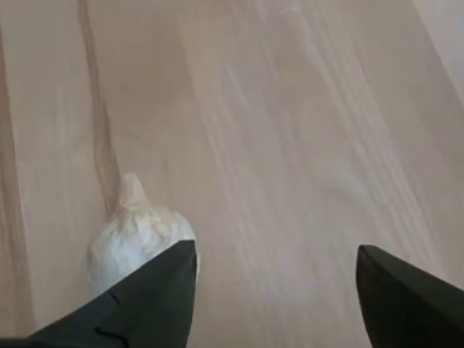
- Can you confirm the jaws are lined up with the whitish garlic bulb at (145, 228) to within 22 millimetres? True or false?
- False
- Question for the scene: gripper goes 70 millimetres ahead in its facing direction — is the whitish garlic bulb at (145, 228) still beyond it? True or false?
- False
